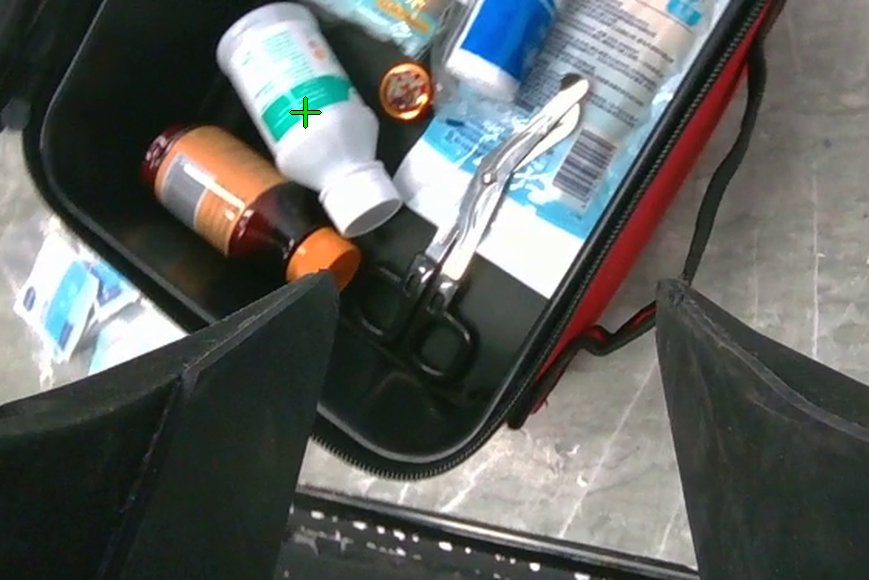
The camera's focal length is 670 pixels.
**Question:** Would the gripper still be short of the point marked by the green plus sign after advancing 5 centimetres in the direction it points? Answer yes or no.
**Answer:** yes

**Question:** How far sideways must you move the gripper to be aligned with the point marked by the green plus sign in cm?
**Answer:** 8.0 left

